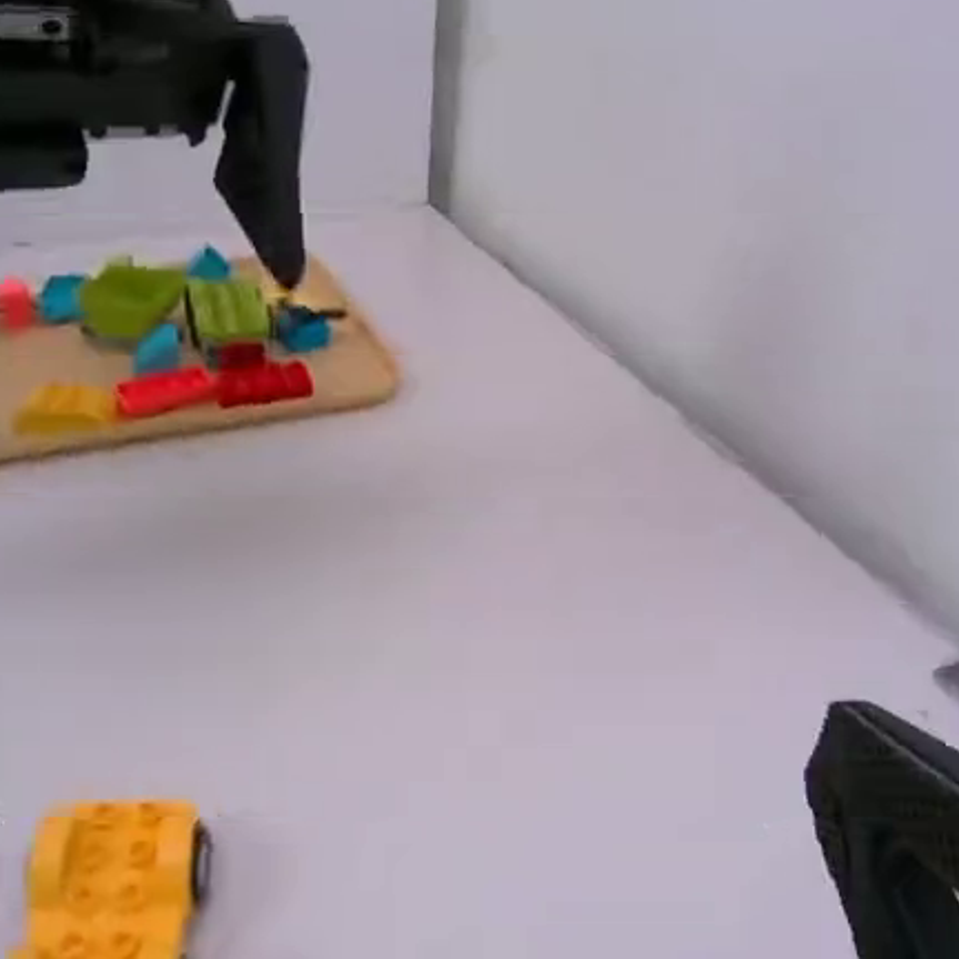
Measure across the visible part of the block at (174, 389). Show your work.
Real span ≈ 6.7 cm
Edge pixels: (115, 401), (213, 382)
Span in pixels = √((213 - 115)² + (401 - 382)²) = 100 px
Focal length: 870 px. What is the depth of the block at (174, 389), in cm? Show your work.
Depth = focal length · real span / span in pixels = 870 · 6.7 / 100 = 58.3 cm
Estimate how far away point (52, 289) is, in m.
0.70
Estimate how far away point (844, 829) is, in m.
0.09
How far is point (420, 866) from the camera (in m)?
0.33
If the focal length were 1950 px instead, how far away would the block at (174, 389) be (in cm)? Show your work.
Depth = focal length · real span / span in pixels = 1950 · 6.7 / 100 = 130.7 cm
